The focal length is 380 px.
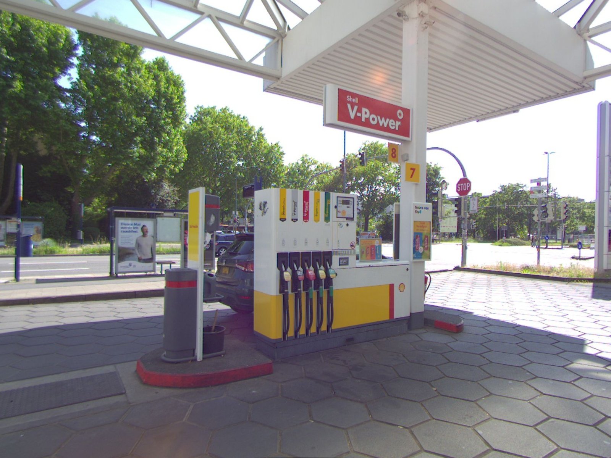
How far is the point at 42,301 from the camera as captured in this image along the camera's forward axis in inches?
297

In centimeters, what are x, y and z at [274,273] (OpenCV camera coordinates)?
(-35, 49, 431)

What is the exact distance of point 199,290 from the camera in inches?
379

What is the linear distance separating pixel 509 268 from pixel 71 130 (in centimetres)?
3445

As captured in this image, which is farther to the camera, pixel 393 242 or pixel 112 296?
pixel 112 296

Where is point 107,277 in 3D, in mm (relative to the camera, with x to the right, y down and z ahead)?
(-6196, 1452, 11728)

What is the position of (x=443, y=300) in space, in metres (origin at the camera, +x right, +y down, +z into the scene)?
(2.90, 1.45, 7.93)

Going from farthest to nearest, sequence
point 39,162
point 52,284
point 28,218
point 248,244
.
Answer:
point 39,162, point 28,218, point 52,284, point 248,244

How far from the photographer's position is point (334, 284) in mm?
4806

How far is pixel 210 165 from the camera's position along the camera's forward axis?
184 ft

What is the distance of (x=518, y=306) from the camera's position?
7.42m

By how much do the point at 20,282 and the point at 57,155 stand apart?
29279 mm

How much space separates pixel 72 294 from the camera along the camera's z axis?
7.99 meters

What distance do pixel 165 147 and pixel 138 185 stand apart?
15.7 ft

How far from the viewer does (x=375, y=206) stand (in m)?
74.2

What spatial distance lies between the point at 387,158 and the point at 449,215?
7382 cm

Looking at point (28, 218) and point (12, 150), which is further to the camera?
point (12, 150)

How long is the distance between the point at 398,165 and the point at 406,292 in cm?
194

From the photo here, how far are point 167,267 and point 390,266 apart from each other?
121 inches

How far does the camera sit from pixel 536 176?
1859 cm

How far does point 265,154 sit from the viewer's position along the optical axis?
5816 cm

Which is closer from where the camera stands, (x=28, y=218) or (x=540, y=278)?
(x=540, y=278)

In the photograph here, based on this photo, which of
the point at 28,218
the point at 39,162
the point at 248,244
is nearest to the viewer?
the point at 248,244
